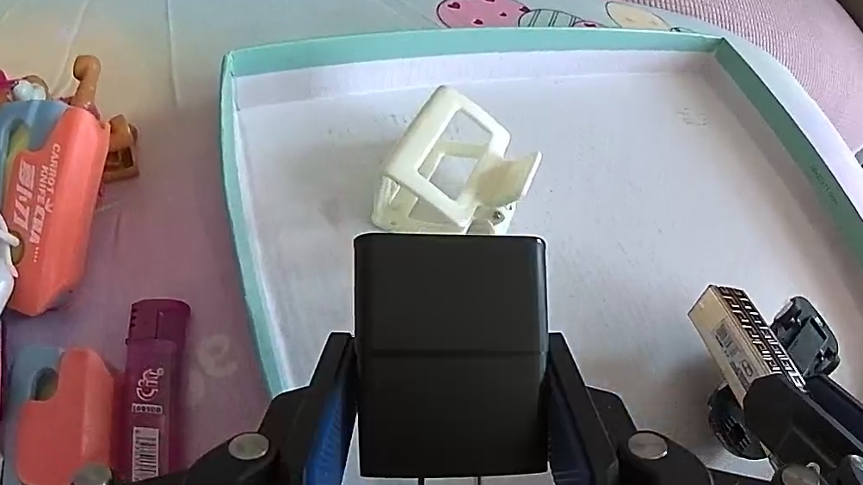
Of the two upright gridlines in a rule-of-thirds overlay, which one, left or right, is closer to the tray at x=680, y=178?
Right

Which way should the tray at x=680, y=178 slide to reach the nearer side edge of the photo, left or right?
Right

